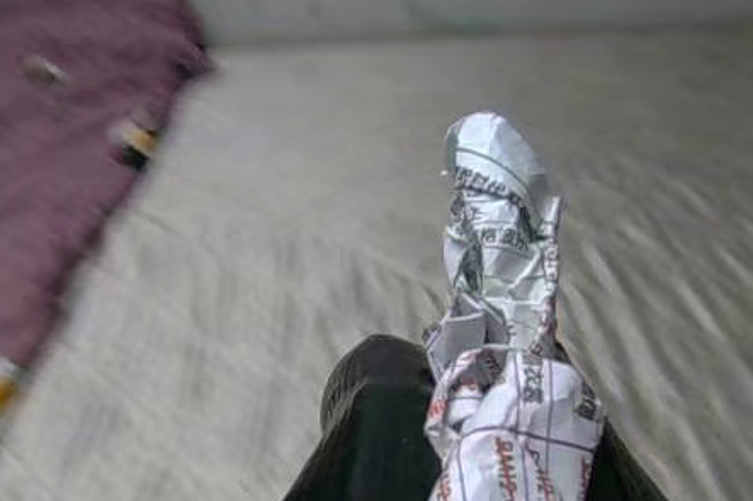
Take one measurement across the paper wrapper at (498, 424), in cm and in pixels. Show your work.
True size ≈ 1.6 cm
Edges: (427, 416), (599, 436)
Apparent size = √((599 - 427)² + (436 - 416)²) = 173 px
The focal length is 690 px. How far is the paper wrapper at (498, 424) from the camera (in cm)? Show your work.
Distance from the camera = focal length × true size / apparent size = 690 × 1.6 / 173 = 6.4 cm
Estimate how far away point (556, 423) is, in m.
0.06
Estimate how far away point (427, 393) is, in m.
0.07
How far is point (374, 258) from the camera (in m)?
0.73
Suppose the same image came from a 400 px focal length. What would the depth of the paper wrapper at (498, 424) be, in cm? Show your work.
Distance from the camera = focal length × true size / apparent size = 400 × 1.6 / 173 = 3.7 cm
